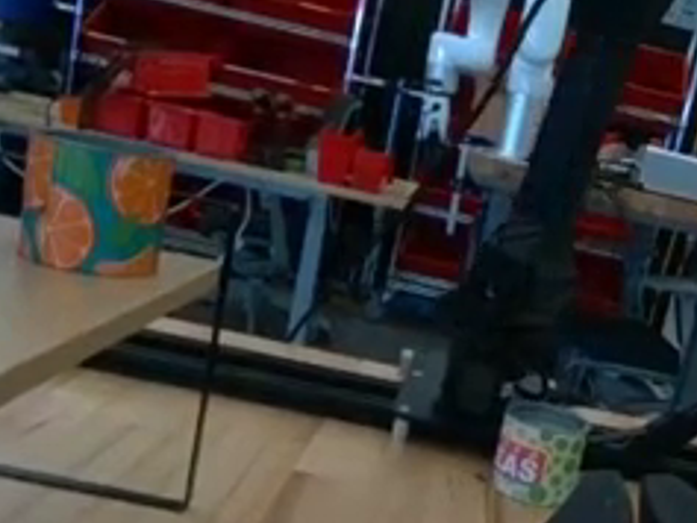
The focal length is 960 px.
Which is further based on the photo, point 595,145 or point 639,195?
point 639,195

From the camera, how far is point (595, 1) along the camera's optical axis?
66.6cm

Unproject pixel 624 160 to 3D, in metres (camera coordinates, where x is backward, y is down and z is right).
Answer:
(-2.224, -0.245, 0.657)

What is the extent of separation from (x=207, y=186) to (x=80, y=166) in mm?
3120

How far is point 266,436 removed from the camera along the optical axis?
73.1 cm

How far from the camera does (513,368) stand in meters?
0.744

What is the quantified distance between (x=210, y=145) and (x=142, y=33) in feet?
2.552

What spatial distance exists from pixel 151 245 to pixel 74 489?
0.183 m

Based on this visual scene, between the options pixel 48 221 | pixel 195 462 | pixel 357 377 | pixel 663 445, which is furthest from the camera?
pixel 357 377

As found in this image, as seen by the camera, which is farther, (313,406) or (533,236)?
(313,406)

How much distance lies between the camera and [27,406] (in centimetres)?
70.9

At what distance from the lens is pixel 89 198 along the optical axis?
47.1 cm

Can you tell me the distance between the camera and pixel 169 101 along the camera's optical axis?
3.279 metres

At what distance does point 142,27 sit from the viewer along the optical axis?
3.789 m

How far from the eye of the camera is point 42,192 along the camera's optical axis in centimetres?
47.7

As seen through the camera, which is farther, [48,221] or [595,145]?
[595,145]

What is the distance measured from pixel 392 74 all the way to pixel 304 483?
3.092m

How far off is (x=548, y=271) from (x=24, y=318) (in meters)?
0.418

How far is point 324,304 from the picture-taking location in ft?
11.855

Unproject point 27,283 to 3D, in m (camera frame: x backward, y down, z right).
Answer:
(-0.445, 0.011, -0.132)

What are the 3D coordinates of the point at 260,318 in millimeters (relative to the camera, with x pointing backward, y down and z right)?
(-3632, 217, -303)

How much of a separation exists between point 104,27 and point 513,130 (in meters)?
2.024

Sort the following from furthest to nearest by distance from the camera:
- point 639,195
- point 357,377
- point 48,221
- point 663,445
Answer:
point 639,195 > point 357,377 > point 663,445 > point 48,221
